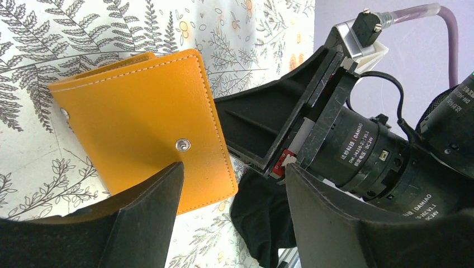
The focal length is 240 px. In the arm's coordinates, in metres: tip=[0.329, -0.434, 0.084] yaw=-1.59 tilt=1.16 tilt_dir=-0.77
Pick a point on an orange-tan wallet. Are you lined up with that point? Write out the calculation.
Orange-tan wallet: at (137, 103)
Spot straight below the gripper: (218, 163)
Error right in the picture ≈ -0.046 m
Error up in the picture ≈ 0.038 m
Picture right, in the arm's axes = (cos(yaw), sin(yaw)) = (cos(-1.59), sin(-1.59)) = (-0.019, -1.000)
Picture up, in the arm's axes = (-sin(yaw), cos(yaw)) = (1.000, -0.019)
Move = error right × picture right + error up × picture up = -0.046 × (-0.019, -1.000) + 0.038 × (1.000, -0.019) = (0.039, 0.045) m
Target = tip + move = (0.329, -0.434) + (0.039, 0.045) = (0.368, -0.389) m
Length of the move = √(0.039² + 0.045²) = 0.060 m
Lined up (within 0.02 m)? 0.060 ≥ 0.02, so no
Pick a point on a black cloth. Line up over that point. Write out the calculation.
Black cloth: at (260, 216)
Spot straight below the gripper: (218, 163)
Error right in the picture ≈ 0.130 m
Error up in the picture ≈ -0.099 m
Picture right, in the arm's axes = (cos(yaw), sin(yaw)) = (cos(-1.59), sin(-1.59)) = (-0.019, -1.000)
Picture up, in the arm's axes = (-sin(yaw), cos(yaw)) = (1.000, -0.019)
Move = error right × picture right + error up × picture up = 0.130 × (-0.019, -1.000) + (-0.099) × (1.000, -0.019) = (-0.101, -0.128) m
Target = tip + move = (0.329, -0.434) + (-0.101, -0.128) = (0.228, -0.562) m
Length of the move = √((-0.101)² + (-0.128)²) = 0.163 m
Lined up already (within 0.02 m)? 0.163 ≥ 0.02, so no
